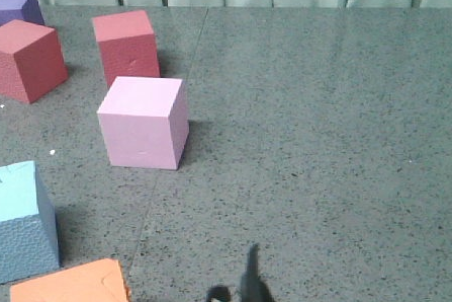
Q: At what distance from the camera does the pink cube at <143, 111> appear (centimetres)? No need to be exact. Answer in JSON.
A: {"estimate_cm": 42}
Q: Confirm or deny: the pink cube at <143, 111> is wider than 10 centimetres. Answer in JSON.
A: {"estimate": false}
